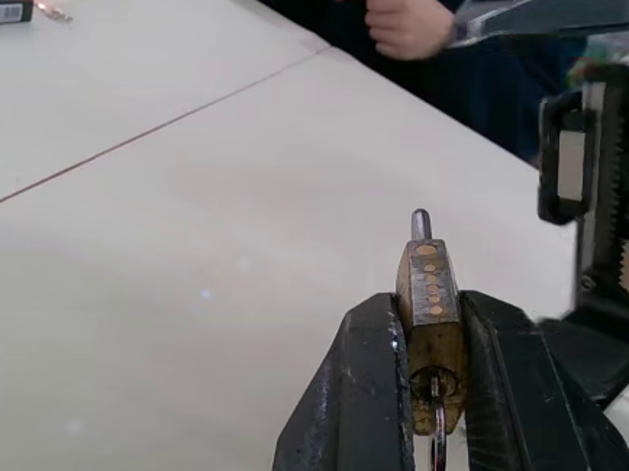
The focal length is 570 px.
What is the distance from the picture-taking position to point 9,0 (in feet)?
1.279

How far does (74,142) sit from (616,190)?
276 mm

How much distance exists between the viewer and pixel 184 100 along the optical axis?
0.413 m

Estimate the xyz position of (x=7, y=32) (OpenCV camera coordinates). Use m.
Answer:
(-0.193, -0.128, 0.387)

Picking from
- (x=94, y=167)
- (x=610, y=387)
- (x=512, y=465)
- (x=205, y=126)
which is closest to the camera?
(x=512, y=465)

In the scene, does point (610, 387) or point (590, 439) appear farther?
point (610, 387)

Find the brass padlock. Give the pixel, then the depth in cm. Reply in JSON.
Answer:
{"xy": [429, 297], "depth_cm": 9.3}

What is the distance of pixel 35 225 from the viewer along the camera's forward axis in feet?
0.862

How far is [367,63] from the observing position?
73.6cm

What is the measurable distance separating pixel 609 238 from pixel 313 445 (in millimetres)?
133

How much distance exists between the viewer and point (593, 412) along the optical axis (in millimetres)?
63

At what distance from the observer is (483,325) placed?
8.1 centimetres

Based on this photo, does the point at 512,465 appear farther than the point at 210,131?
No

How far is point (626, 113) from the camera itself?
0.136 metres

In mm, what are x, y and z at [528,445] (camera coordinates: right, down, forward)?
(23, 23, 59)

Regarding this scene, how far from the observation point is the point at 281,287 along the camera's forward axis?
29.5 cm

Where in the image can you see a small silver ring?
(436, 448)

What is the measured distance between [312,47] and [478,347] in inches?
24.73

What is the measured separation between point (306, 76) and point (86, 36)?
211mm
